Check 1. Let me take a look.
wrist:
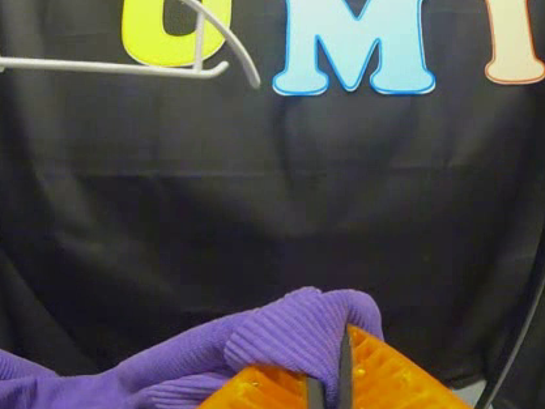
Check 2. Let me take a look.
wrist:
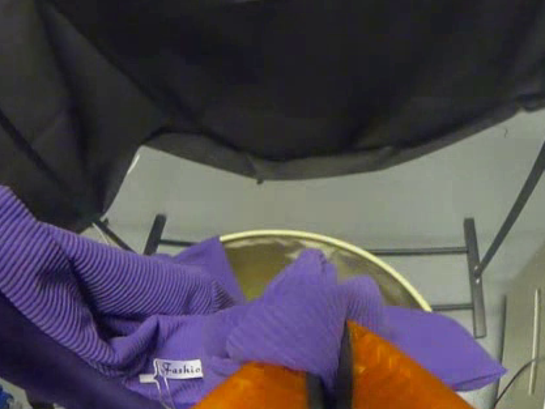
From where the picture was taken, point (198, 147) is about 1257 mm away.
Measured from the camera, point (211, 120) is 1110 mm away.
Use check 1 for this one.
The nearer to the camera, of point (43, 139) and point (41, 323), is point (43, 139).
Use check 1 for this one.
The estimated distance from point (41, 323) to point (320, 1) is 1189 mm.
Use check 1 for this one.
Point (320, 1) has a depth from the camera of 787 mm.
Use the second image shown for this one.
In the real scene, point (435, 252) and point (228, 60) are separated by 764 mm, point to point.
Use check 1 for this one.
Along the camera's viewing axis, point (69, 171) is 898 mm out.
